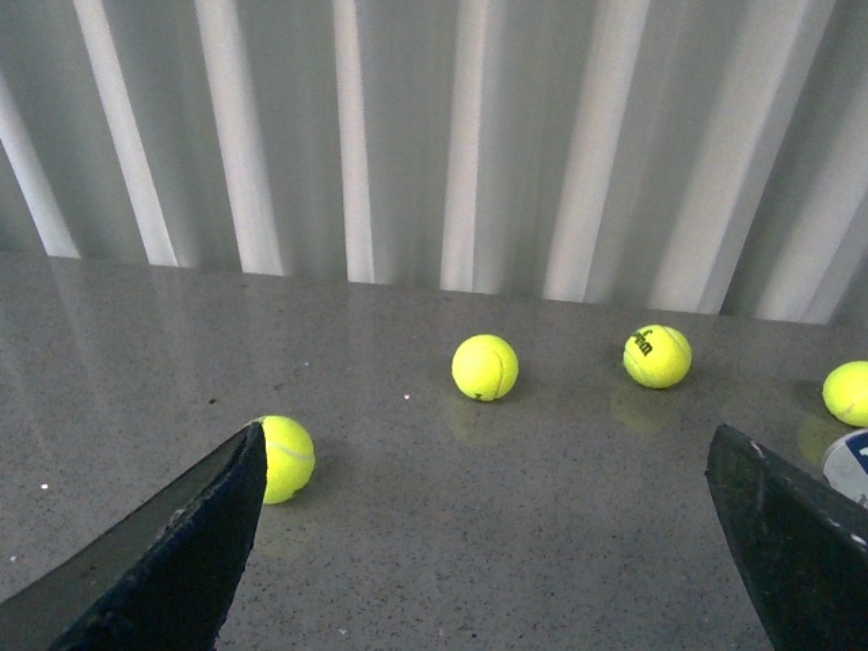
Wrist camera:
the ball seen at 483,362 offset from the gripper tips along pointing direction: 36.7 cm
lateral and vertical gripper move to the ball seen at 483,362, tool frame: right 4.1 cm, down 22.0 cm
